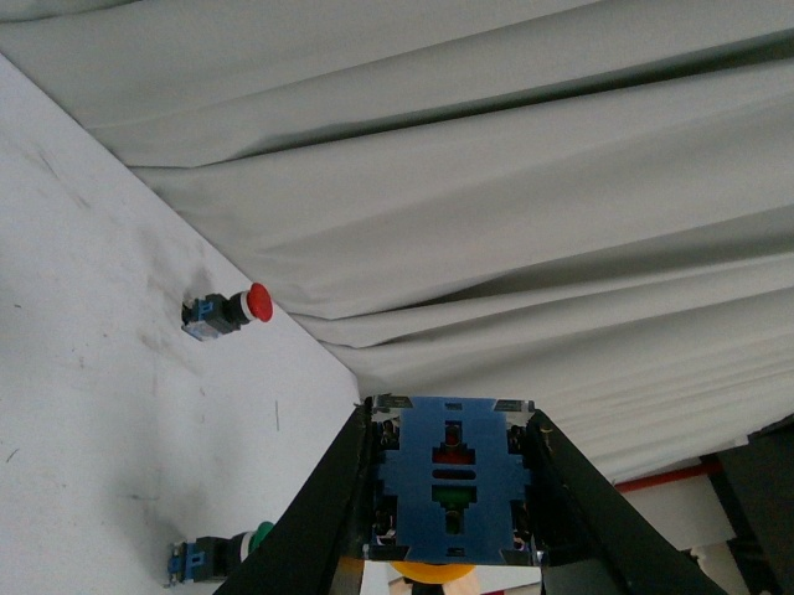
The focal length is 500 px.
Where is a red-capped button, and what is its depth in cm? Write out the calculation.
Pixel: (261, 304)
Opposite edges: (259, 284), (259, 319)
Span in pixels = 319 - 284 = 35 px
Physical span: about 3.3 cm
Distance = focal length * physical span / span in pixels = 500 * 3.3 / 35 = 47.1 cm
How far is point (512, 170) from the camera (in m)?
0.480
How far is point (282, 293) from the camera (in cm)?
64.0
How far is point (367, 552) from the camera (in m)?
0.081
